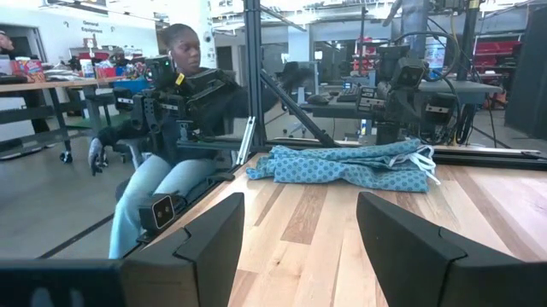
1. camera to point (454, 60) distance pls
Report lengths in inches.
53.2 inches
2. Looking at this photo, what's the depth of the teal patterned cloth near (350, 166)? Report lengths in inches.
23.4 inches
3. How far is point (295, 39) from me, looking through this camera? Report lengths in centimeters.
432.0 centimeters
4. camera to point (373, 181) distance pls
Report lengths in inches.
22.5 inches
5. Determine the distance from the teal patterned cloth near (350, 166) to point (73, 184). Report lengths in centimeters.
308.4 centimeters
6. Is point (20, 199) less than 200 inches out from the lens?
Yes
